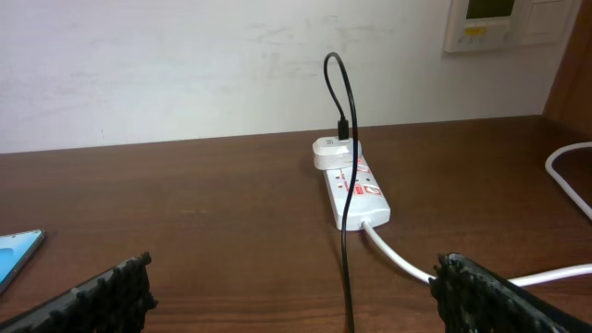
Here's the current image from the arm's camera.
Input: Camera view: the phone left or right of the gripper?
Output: left
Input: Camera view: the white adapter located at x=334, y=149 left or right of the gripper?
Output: right
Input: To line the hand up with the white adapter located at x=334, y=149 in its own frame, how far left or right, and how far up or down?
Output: right by 5.5 cm, down by 8.4 cm
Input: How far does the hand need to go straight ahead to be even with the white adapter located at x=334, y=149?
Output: approx. 32.3 cm
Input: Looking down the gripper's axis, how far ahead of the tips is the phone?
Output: approx. 21.1 cm
